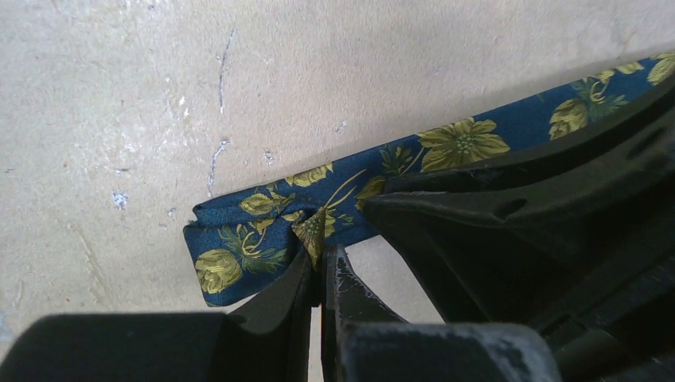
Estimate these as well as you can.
Give me the direct distance from the spot at (x=397, y=88) to the spot at (x=146, y=251). I need it in millimeters. Leave out the unit.
144
Determine the distance from the spot at (x=197, y=243) to the spot at (x=296, y=17). I need it in millimeters. Leave out the unit.
113
Find the real distance, not the image one, between the spot at (x=100, y=210) and the spot at (x=579, y=313). I need it in millimeters. Leave out the unit.
184
